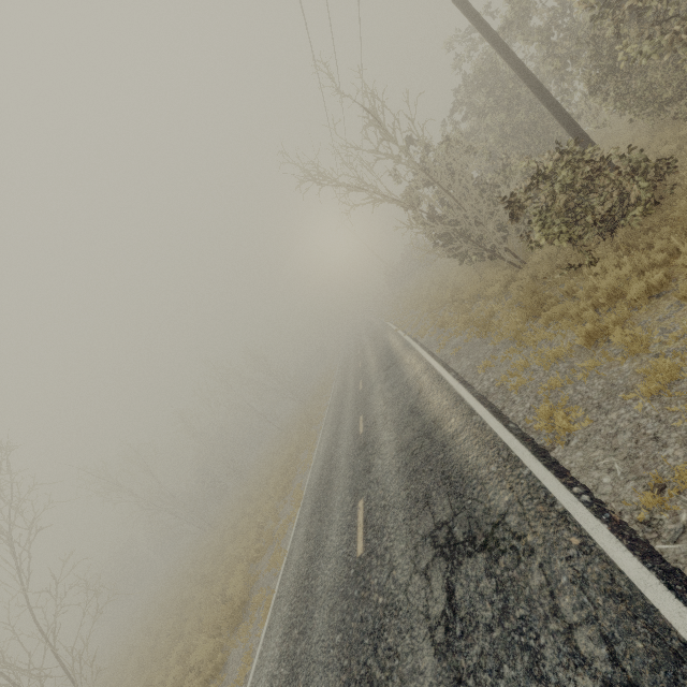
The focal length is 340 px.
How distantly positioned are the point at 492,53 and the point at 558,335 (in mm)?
14032

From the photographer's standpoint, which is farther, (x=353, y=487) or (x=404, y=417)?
(x=404, y=417)

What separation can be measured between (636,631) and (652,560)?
623 mm

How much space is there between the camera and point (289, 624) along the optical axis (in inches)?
285

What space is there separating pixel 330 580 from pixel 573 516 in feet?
16.9

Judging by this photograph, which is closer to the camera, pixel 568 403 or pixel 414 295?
pixel 568 403

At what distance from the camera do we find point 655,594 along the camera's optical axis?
283 centimetres

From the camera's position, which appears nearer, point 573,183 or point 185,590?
point 573,183

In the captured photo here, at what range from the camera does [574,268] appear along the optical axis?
7969 millimetres

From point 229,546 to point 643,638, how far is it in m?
18.0

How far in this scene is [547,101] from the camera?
887cm

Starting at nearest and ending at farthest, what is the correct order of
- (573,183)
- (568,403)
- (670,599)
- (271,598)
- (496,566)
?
(670,599)
(496,566)
(568,403)
(573,183)
(271,598)

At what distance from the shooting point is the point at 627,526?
3.45 m

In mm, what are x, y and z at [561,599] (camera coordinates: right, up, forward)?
(2118, -2482, 3330)

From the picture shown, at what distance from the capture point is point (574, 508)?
3928 mm

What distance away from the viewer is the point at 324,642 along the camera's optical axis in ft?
18.8

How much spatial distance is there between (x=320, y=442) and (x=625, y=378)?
48.1 ft

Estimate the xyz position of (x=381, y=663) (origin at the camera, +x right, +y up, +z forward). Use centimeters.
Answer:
(49, -415, 445)

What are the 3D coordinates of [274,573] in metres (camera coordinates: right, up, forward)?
(-2.08, -6.91, 10.30)

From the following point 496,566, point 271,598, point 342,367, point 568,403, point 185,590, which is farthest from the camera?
point 342,367
